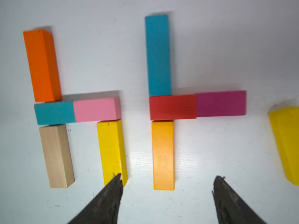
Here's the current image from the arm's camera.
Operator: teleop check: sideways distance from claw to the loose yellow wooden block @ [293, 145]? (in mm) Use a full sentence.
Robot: The left/right displacement of the loose yellow wooden block @ [293, 145] relative to the tool tip is 155 mm right.
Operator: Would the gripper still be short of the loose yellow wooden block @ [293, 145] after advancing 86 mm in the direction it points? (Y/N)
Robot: N
